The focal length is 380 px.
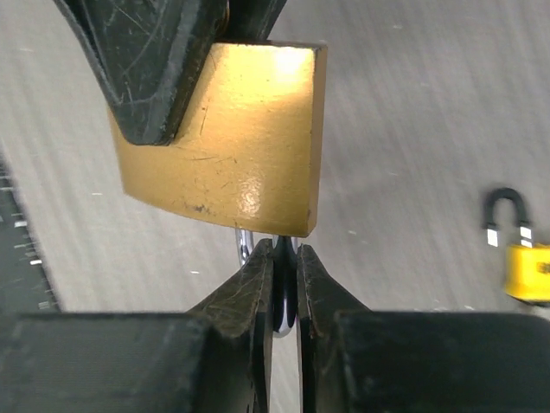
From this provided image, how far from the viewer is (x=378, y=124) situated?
263 mm

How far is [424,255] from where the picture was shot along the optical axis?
0.268m

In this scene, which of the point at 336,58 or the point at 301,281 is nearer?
the point at 301,281

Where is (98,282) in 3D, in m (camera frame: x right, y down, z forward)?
(-0.133, 0.058, 0.288)

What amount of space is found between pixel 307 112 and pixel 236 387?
64 mm

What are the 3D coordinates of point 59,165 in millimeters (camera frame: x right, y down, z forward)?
(-160, -30, 284)

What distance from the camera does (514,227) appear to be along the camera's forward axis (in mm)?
261

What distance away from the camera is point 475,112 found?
0.257 m

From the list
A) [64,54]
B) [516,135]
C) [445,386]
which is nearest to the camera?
[445,386]

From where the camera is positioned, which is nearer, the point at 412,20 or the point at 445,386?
the point at 445,386

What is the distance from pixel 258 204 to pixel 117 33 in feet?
0.174

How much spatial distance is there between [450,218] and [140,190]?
0.731 feet

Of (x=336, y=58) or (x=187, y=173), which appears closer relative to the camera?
(x=187, y=173)

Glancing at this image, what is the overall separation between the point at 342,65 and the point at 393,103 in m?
0.045

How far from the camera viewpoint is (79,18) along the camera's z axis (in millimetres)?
88

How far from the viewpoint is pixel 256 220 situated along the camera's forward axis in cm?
10.5

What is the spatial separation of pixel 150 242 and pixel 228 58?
219 millimetres

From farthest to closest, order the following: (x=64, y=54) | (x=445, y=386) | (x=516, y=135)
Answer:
(x=64, y=54) → (x=516, y=135) → (x=445, y=386)

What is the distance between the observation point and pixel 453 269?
267mm

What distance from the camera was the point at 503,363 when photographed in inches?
1.19

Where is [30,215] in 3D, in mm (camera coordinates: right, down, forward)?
(-183, 7, 288)

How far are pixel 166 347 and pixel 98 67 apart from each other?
84 millimetres

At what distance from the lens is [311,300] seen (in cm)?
8.6
